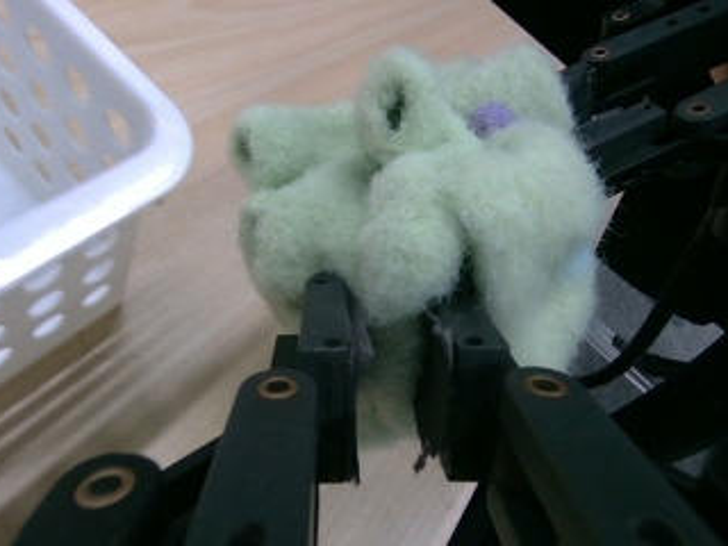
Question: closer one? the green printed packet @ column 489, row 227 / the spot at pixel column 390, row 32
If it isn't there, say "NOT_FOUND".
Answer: NOT_FOUND

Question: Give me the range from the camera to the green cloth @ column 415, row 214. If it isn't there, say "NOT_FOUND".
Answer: 7.7 cm

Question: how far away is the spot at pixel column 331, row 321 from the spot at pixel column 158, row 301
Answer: 11.5 cm

